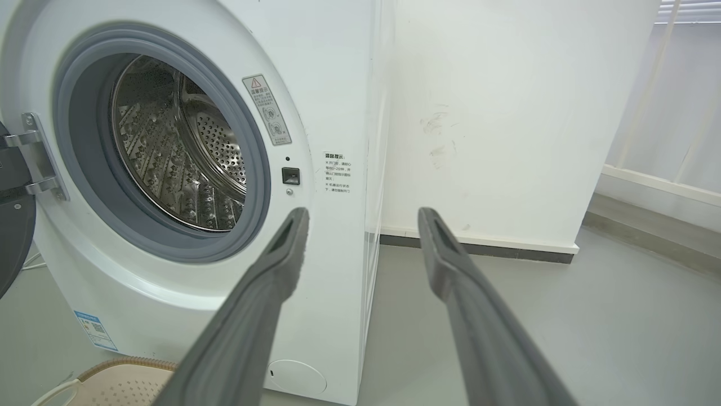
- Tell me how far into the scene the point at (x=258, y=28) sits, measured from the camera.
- Approximately 0.276 metres
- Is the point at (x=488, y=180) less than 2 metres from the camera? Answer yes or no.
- Yes
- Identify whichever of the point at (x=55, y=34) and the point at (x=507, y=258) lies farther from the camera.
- The point at (x=507, y=258)
